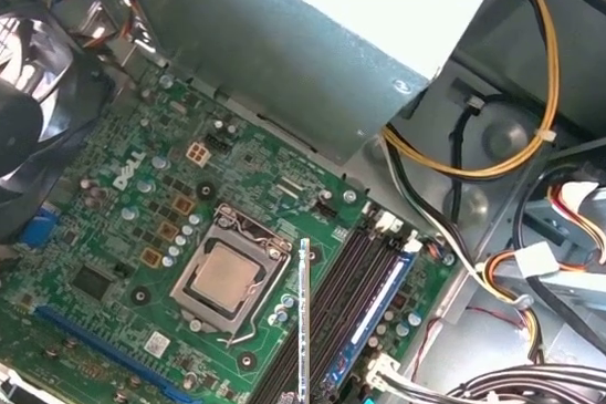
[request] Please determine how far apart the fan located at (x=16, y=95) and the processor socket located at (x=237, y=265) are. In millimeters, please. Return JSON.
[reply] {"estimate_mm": 143}
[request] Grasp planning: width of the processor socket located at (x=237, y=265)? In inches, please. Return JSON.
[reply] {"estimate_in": 2.0}
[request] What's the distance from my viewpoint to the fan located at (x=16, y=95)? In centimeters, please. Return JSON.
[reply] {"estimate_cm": 15.8}
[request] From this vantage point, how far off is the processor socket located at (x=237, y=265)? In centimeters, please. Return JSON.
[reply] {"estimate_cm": 26.2}
